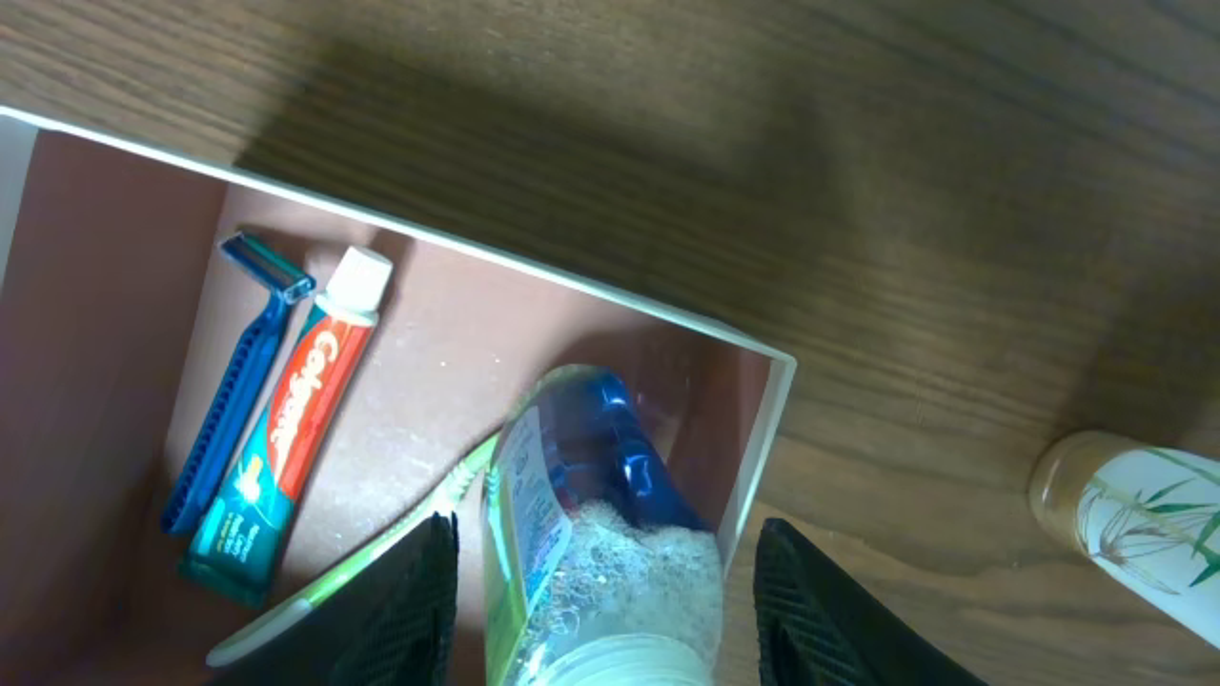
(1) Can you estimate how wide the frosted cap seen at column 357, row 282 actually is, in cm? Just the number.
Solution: 1.7
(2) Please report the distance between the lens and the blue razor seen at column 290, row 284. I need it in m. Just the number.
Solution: 0.208
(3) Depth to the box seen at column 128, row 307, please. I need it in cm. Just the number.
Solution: 19.1
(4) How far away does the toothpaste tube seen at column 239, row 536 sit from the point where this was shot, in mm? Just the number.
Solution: 227
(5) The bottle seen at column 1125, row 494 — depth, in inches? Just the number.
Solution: 8.0
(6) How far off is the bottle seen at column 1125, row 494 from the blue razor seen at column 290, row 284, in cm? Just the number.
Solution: 28.8
